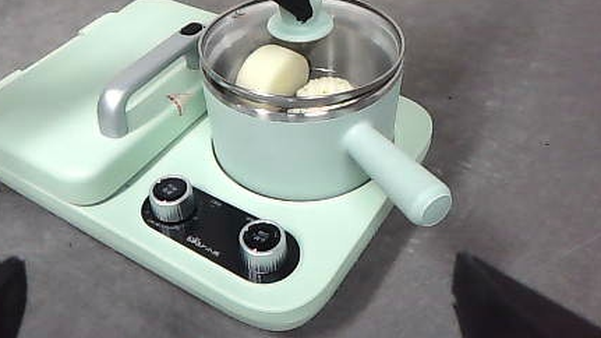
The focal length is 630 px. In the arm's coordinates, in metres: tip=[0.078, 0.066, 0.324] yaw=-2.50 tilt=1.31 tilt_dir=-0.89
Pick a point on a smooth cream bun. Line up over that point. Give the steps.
Smooth cream bun: at (271, 69)
Spot straight below the gripper: below the image
Error right in the image: about 0.005 m
Error up in the image: about 0.343 m
Image right, in the arm's axes = (cos(yaw), sin(yaw)) = (cos(-2.50), sin(-2.50)) = (-0.801, -0.598)
Image up, in the arm's axes = (-sin(yaw), cos(yaw)) = (0.598, -0.801)
Move = error right * image right + error up * image up = 0.005 * (-0.801, -0.598) + 0.343 * (0.598, -0.801) = (0.201, -0.278) m
Target = tip + move = (0.078, 0.066) + (0.201, -0.278) = (0.279, -0.212) m
Distance to move = sqrt(0.201^2 + (-0.278)^2) = 0.343 m
Lined up to begin with (within 0.02 m)? 0.343 >= 0.02, so no
